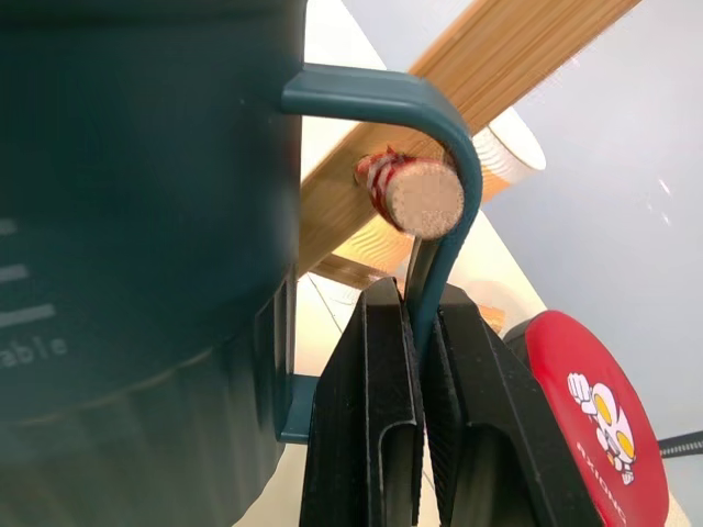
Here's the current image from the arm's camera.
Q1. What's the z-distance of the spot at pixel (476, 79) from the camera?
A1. 9.6 cm.

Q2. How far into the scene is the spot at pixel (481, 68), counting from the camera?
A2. 9.4 cm.

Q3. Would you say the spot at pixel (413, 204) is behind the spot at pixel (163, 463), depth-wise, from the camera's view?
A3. Nope.

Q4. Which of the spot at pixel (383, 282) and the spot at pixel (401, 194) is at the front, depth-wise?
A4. The spot at pixel (401, 194).

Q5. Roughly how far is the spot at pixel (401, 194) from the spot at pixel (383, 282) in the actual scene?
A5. 3.2 cm.

